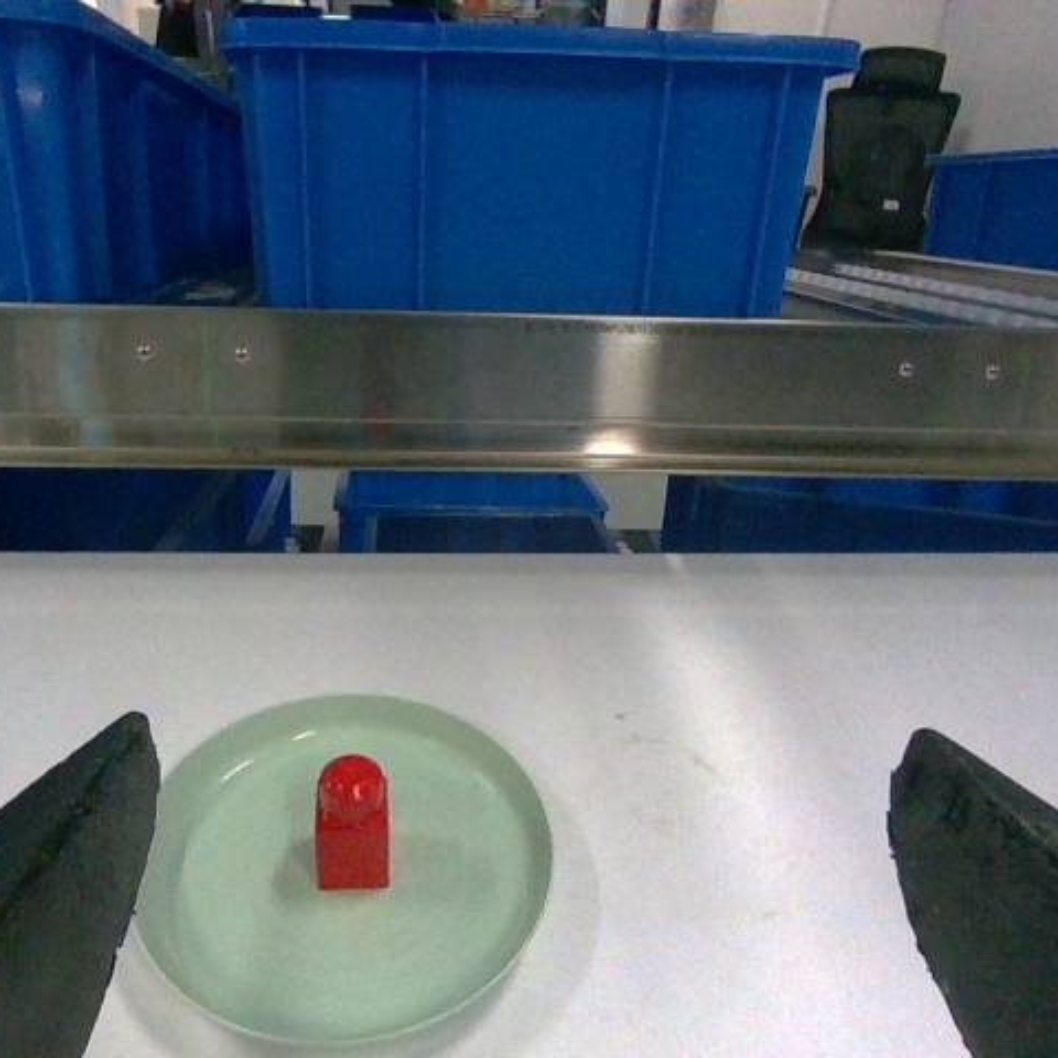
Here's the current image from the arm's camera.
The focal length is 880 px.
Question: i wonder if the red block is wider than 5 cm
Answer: no

